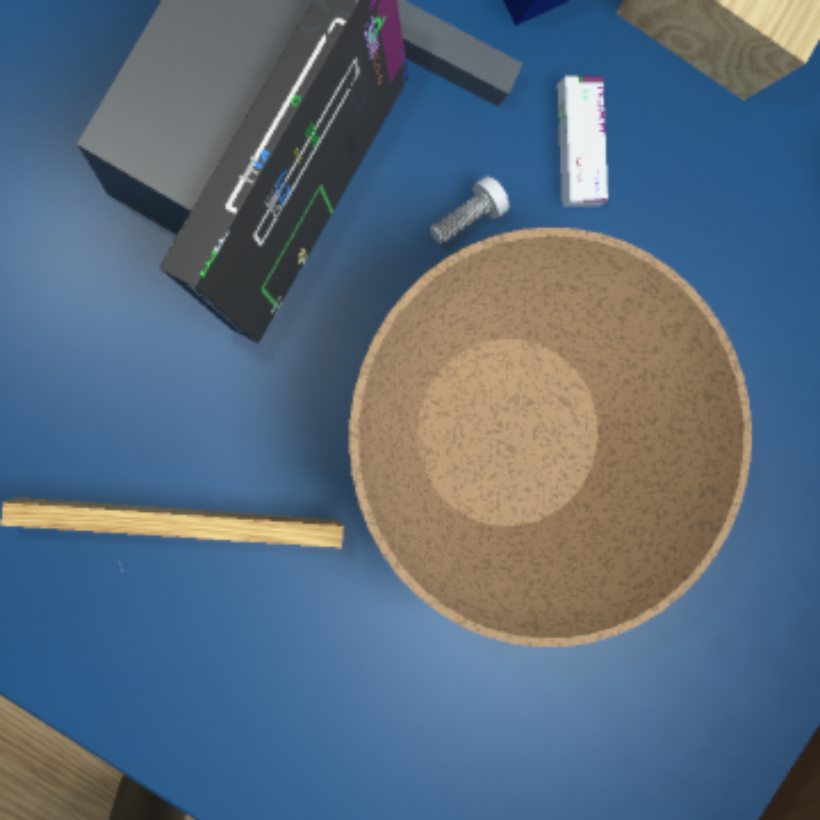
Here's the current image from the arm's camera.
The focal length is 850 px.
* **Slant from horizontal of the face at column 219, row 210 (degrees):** 17
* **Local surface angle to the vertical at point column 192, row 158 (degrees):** 90
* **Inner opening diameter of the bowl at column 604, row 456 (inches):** 6.4
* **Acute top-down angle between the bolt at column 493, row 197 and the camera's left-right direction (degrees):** 35
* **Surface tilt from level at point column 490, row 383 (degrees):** 0
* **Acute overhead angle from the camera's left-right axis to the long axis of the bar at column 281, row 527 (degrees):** 5
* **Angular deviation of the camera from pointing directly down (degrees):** 12
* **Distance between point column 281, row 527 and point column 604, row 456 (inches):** 6.2
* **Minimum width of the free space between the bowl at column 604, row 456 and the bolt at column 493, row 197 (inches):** 1.4
